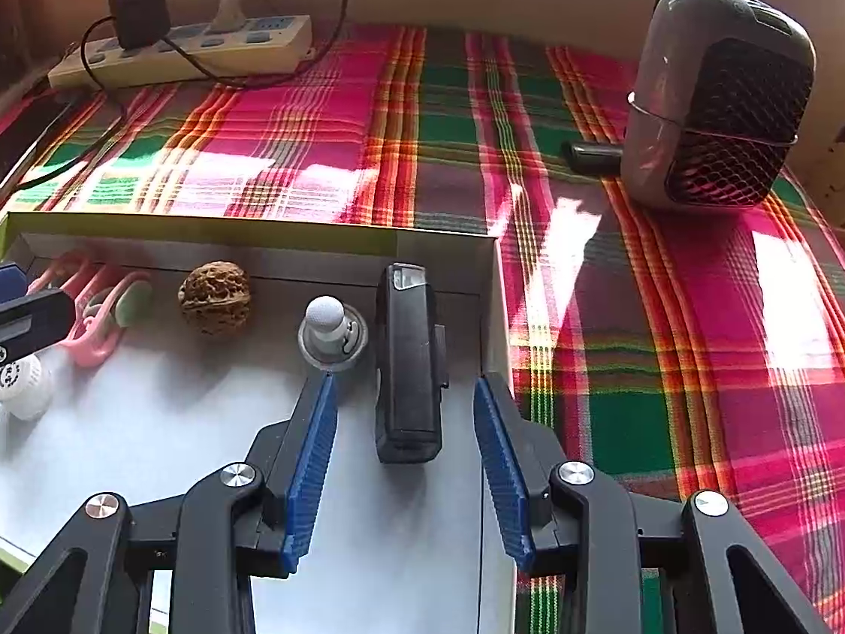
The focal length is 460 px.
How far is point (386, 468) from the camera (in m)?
0.14
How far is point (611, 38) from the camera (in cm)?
38.4
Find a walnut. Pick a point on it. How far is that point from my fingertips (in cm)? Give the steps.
Where the fingertips would meet: pixel (404, 397), depth: about 12.9 cm
Walnut: pixel (215, 299), depth: about 15.7 cm
Forward = object depth - fingertip depth = 15.7 - 12.9 = 2.8 cm
Right of the fingertips: about -6.8 cm
Down from the fingertips: about -2.6 cm
Straight-line distance = sqrt(forward^2 + right^2 + down^2) = sqrt(2.8^2 + (-6.8)^2 + (-2.6)^2) = 7.8 cm
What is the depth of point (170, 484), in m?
0.14
